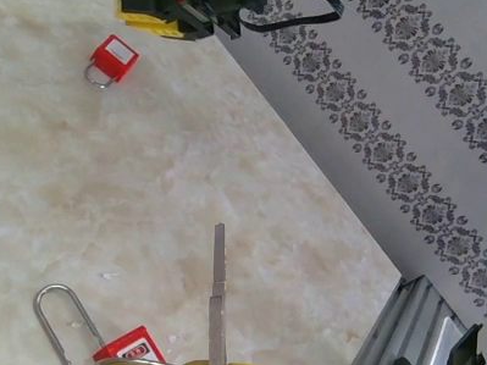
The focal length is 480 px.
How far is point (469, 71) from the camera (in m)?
0.639
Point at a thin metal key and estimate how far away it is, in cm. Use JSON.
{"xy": [217, 352], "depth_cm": 8.6}
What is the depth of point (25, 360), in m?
0.309
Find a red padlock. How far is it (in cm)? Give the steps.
Pixel: (111, 57)
Edges: (94, 51), (123, 75)
Size in the image = √((123 − 94)² + (75 − 51)²) = 38 px
True size ≈ 3.9 cm
Depth = focal length × true size / size in the image = 480 × 3.9 / 38 = 49.3 cm
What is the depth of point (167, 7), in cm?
38.2
